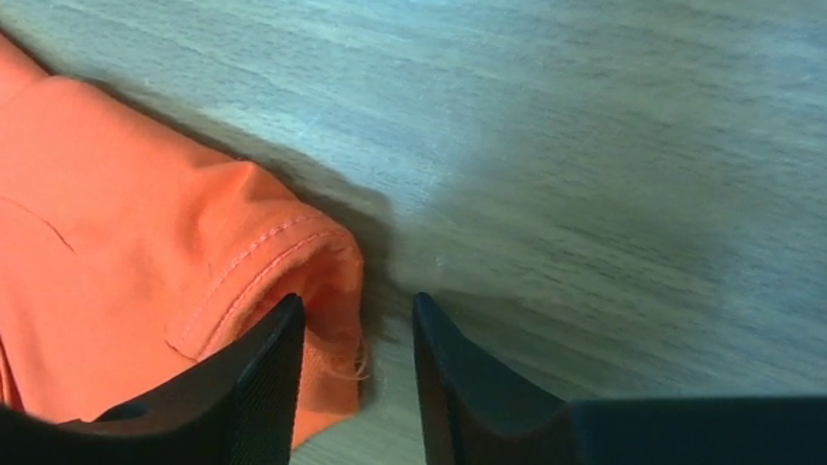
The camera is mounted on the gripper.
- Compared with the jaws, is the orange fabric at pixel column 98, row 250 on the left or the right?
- left
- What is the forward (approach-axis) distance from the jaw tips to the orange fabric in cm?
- 3.2 centimeters
